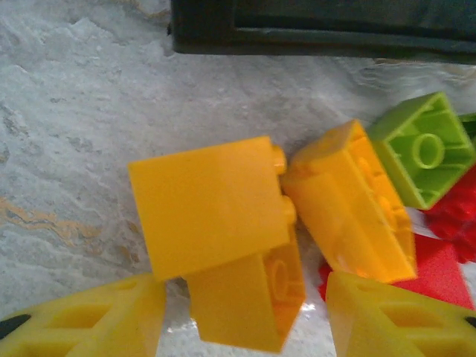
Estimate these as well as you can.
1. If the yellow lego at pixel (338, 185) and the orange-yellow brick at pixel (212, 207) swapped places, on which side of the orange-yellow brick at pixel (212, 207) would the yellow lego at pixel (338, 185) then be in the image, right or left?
left
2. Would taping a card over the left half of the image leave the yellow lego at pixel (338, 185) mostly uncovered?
yes
